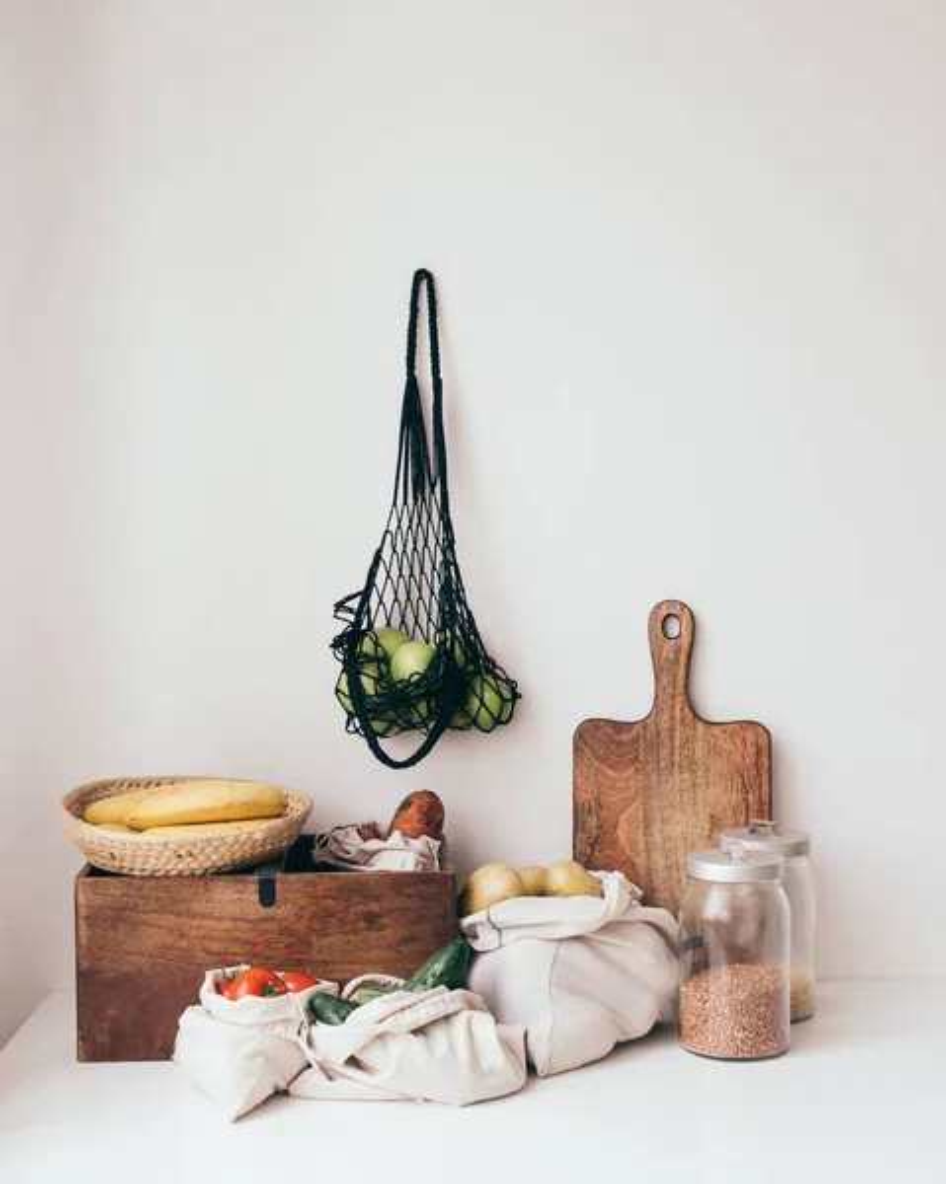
Q: is the glass jar with metal lid located at (x=733, y=956) over 0.15 m wide
Reply YES or NO.
A: NO
Q: narrower than 0.07 m, the banana located at (x=206, y=804)? Reply YES or NO.
A: YES
Q: need distance the glass jar with metal lid located at (x=733, y=956) to the wooden crate located at (x=237, y=928)
Use m.
A: 0.53 m
Q: What's the span of the glass jar with metal lid located at (x=733, y=956) along its longest direction (m)?
A: 0.23 m
Q: What distance separates the wooden crate located at (x=237, y=928) from the camera (m)?
A: 2.34 m
Q: How much length does the banana located at (x=206, y=804) have (m)?
A: 0.17 m
